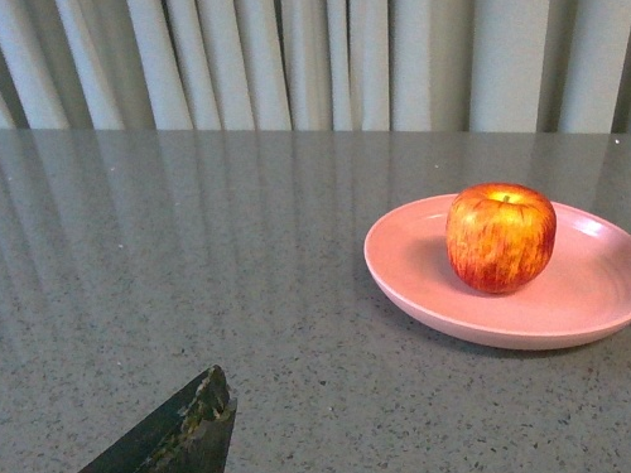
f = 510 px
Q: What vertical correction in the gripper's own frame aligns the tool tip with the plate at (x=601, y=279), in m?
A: down 0.110
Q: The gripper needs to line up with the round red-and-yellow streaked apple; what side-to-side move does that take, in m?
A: right 0.059
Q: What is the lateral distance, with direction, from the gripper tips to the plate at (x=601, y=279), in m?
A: right 0.139
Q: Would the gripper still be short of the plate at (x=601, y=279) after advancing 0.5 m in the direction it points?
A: no
